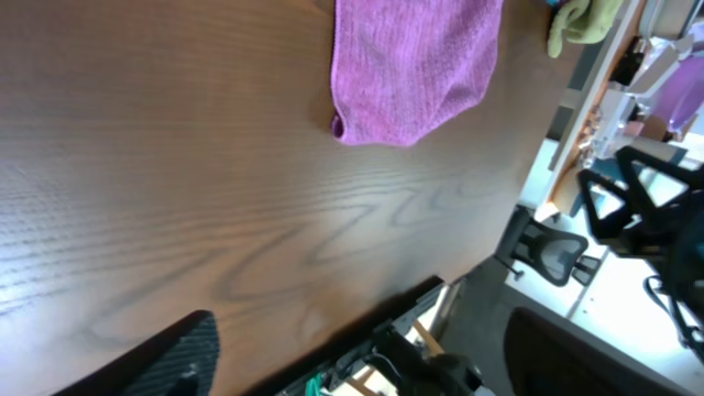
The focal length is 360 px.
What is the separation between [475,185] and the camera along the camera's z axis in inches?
25.01

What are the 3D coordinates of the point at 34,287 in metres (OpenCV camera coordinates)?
(-0.176, 0.049, 0.194)

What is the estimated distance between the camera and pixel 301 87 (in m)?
0.268

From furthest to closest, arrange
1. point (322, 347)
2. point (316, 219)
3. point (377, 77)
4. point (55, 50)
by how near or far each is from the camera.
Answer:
1. point (322, 347)
2. point (316, 219)
3. point (377, 77)
4. point (55, 50)

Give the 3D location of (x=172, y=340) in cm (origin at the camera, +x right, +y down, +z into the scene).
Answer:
(-3.9, 3.0, 7.5)

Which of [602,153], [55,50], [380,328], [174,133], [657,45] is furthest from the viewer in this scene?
[602,153]

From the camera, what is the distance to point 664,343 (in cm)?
286.9

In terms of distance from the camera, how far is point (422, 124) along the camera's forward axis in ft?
1.241

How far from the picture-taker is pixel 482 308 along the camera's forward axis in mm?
3455

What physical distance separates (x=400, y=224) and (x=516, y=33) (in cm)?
31.1

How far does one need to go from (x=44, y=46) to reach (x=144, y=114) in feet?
0.164

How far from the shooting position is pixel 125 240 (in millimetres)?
219

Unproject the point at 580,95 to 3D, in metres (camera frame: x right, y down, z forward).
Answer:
(0.634, -0.292, 0.997)

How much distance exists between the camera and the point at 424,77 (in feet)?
1.165

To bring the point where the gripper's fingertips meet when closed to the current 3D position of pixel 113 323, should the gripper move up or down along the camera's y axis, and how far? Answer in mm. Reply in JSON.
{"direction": "down", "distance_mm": 51}

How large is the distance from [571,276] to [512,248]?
549 mm

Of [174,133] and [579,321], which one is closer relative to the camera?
[174,133]

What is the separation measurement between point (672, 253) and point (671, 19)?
1026 millimetres

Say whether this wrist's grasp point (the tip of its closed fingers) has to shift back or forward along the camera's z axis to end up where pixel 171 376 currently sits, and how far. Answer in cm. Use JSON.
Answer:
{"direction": "back", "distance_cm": 2.0}

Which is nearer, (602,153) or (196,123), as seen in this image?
(196,123)

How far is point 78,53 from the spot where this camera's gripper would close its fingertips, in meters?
0.178

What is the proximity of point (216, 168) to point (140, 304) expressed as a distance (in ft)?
0.355

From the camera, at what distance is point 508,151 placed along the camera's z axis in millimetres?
687

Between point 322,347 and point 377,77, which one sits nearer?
point 377,77

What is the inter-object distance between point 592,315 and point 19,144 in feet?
12.721

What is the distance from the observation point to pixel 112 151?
0.633 feet

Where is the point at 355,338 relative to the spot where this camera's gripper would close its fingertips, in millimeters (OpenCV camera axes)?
(2, 165, 413)
